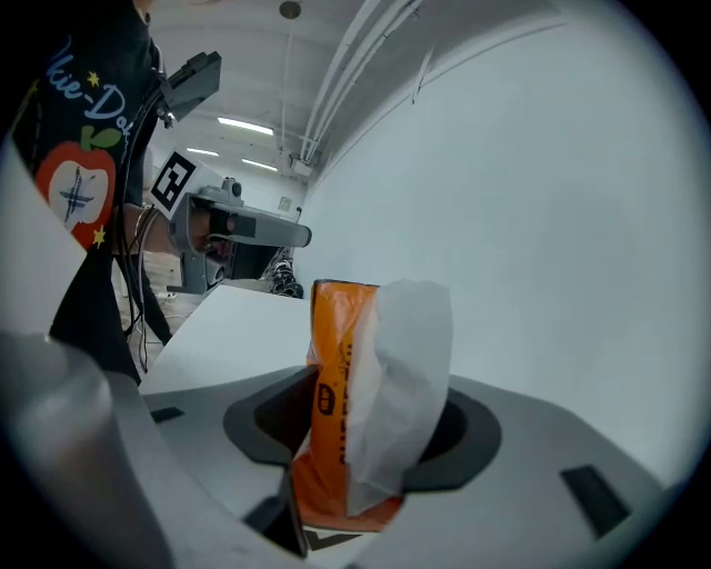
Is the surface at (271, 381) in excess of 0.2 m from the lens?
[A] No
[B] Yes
[A] No

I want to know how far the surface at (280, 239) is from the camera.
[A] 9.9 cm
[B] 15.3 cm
[B] 15.3 cm

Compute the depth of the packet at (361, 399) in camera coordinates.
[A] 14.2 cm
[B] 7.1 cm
[B] 7.1 cm

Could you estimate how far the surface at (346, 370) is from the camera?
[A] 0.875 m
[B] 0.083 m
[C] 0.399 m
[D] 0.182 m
[B] 0.083 m

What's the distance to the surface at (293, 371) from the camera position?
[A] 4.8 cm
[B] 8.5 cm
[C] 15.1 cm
[B] 8.5 cm

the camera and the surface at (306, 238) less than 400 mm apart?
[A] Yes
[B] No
[A] Yes

